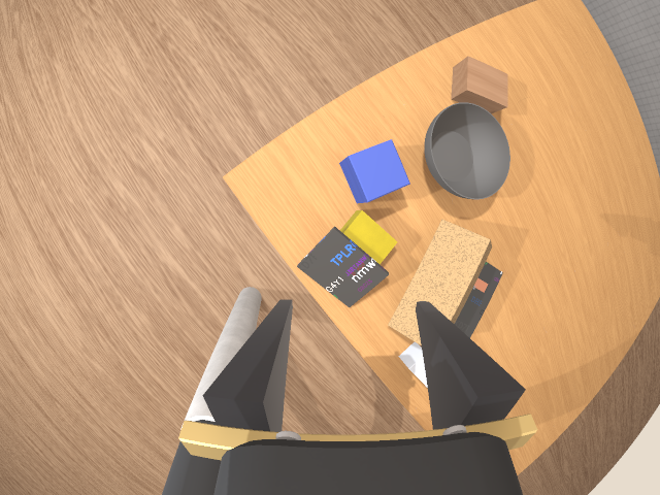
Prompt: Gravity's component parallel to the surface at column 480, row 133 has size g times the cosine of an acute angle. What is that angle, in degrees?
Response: 33°

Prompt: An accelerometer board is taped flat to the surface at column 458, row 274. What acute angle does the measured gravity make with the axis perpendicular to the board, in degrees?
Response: 46°

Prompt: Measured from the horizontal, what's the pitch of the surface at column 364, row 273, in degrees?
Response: 27°

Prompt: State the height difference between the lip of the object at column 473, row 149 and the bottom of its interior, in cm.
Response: 5.5cm

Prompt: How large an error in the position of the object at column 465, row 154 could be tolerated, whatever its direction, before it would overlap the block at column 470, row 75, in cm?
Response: 2.5cm

